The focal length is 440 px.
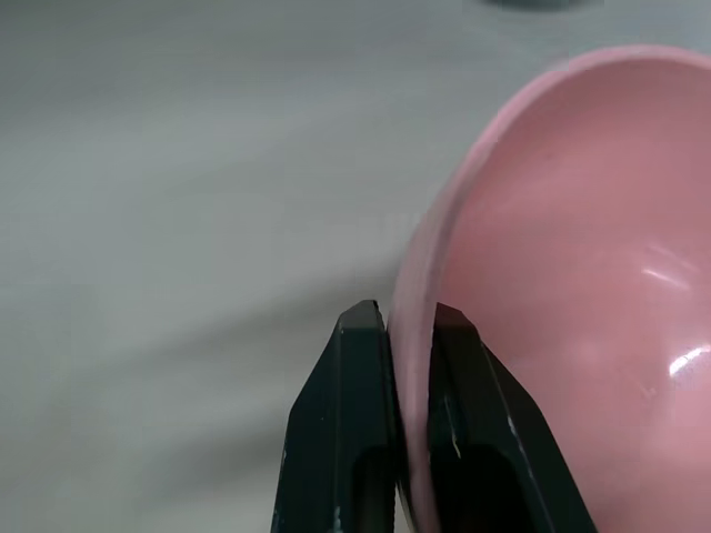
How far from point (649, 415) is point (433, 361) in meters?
0.108

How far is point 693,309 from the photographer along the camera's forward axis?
137mm

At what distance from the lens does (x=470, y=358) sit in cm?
6.7

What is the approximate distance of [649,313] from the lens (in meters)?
0.138

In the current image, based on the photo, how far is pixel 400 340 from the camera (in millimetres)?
68

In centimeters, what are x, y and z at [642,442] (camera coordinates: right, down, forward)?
(9.0, 5.4, 13.3)

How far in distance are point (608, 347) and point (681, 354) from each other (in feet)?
0.082

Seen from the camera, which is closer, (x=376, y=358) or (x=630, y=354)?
(x=376, y=358)

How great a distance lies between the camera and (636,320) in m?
0.138

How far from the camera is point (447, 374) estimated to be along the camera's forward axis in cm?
6.5

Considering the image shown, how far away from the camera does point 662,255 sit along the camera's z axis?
0.135 m

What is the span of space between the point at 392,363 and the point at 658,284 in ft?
0.377

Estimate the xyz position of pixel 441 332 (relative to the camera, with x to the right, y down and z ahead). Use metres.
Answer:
(0.015, 0.011, 0.070)

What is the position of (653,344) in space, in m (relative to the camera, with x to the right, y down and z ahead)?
(0.097, 0.025, 0.138)

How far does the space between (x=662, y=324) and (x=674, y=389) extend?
20 millimetres

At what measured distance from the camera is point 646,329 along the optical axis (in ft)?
0.452

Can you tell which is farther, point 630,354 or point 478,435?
point 630,354

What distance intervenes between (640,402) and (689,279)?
0.042 metres

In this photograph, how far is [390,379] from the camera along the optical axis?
65 mm
